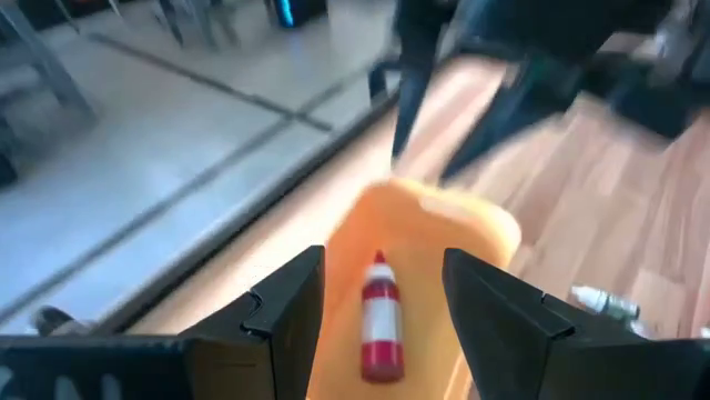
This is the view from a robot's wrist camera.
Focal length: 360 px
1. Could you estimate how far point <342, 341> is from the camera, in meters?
0.318
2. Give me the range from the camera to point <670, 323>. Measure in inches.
11.7
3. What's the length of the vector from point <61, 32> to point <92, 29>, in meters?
0.342
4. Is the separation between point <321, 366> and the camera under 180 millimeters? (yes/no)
No
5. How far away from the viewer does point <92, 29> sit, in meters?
3.943
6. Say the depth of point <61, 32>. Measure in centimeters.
366.8
